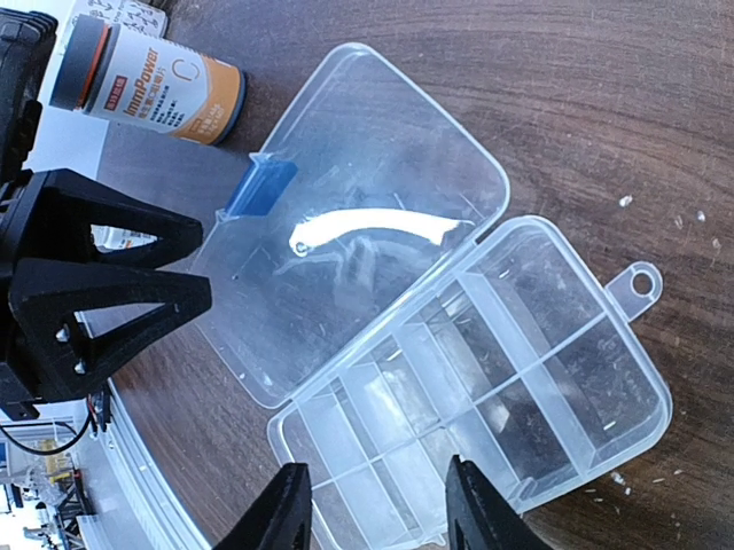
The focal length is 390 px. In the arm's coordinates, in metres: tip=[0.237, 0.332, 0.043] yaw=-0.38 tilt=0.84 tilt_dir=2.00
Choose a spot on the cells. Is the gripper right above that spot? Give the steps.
Cells: at (574, 390)
Spot straight below the gripper: (438, 450)
Error right in the image ≈ 0.043 m
Error up in the image ≈ 0.022 m
Image right, in the arm's axes = (cos(yaw), sin(yaw)) = (cos(-0.38), sin(-0.38)) = (0.929, -0.371)
Image up, in the arm's axes = (-sin(yaw), cos(yaw)) = (0.371, 0.929)
Move = error right * image right + error up * image up = 0.043 * (0.929, -0.371) + 0.022 * (0.371, 0.929) = (0.048, 0.004) m
Target = tip + move = (0.237, 0.332) + (0.048, 0.004) = (0.285, 0.336) m
Distance to move = sqrt(0.048^2 + 0.004^2) = 0.048 m
Lined up (within 0.02 m)? 0.048 >= 0.02, so no
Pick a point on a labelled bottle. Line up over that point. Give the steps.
Labelled bottle: at (149, 86)
Spot straight below the gripper: (438, 450)
Error right in the image ≈ -0.116 m
Error up in the image ≈ 0.158 m
Image right, in the arm's axes = (cos(yaw), sin(yaw)) = (cos(-0.38), sin(-0.38)) = (0.929, -0.371)
Image up, in the arm's axes = (-sin(yaw), cos(yaw)) = (0.371, 0.929)
Move = error right * image right + error up * image up = -0.116 * (0.929, -0.371) + 0.158 * (0.371, 0.929) = (-0.049, 0.190) m
Target = tip + move = (0.237, 0.332) + (-0.049, 0.190) = (0.188, 0.522) m
Distance to move = sqrt((-0.049)^2 + 0.190^2) = 0.196 m
Lined up before the move (within 0.02 m)? 0.196 >= 0.02, so no
